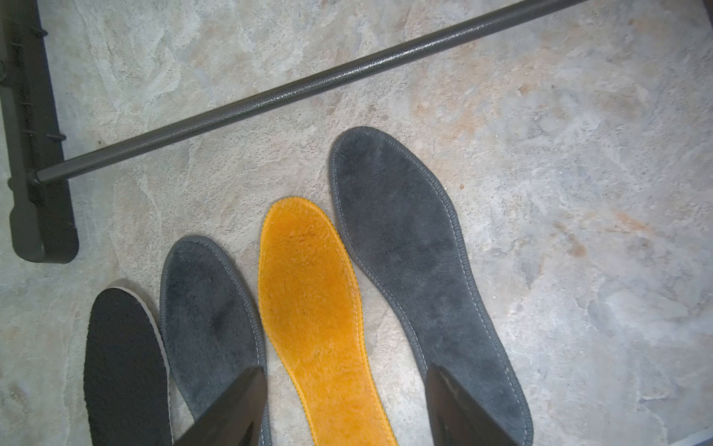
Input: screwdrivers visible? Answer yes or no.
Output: No
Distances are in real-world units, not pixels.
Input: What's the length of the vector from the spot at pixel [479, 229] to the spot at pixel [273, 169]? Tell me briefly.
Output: 6.9 inches
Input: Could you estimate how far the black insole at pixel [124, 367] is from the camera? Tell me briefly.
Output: Looks like 7.9 inches.
